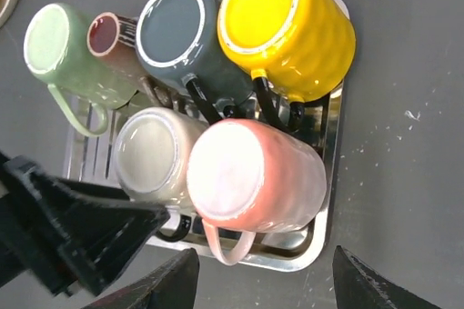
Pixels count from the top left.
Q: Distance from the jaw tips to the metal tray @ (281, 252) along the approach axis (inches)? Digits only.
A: 4
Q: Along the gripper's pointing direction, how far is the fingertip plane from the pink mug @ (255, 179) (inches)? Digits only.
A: 4
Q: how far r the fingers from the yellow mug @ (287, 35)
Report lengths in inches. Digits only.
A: 7
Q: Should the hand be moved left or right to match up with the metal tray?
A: right
